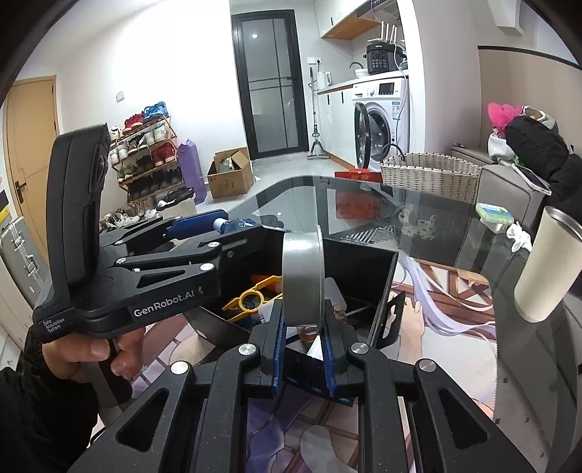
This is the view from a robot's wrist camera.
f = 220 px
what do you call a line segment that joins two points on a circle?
it's called a chord.

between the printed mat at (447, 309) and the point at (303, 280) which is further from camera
the printed mat

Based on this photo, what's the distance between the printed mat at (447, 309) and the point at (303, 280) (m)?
approximately 0.211 m

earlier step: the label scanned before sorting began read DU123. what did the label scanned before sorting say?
the label read DU123.

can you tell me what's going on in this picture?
a hand holds a black gripper device over a glass table where an open black box of odds and ends sits on a patterned runner, with a shoe rack and a kitchen area behind.

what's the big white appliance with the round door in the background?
a front-loading washing machine

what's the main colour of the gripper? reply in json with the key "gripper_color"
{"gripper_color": "black"}

